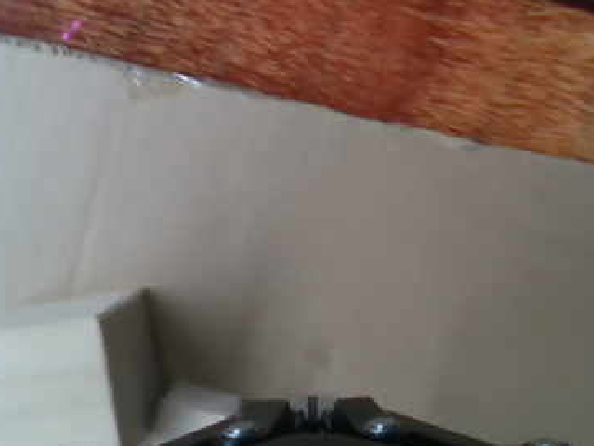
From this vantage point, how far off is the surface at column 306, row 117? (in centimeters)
31.6 cm

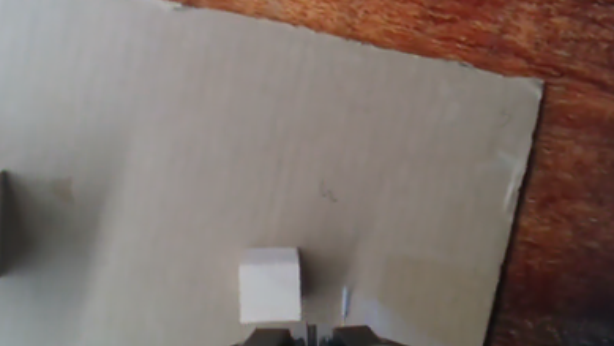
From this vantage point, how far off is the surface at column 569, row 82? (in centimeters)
38.0 cm

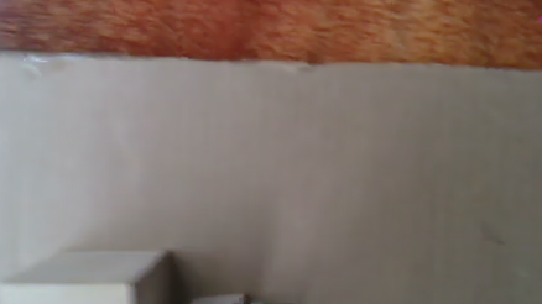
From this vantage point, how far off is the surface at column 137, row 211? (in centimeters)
29.3 cm

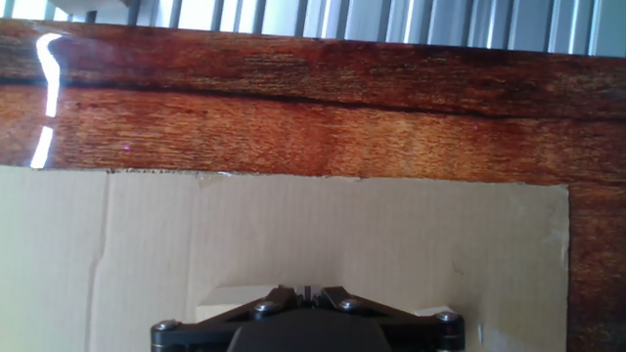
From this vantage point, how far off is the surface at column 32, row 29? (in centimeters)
41.7 cm

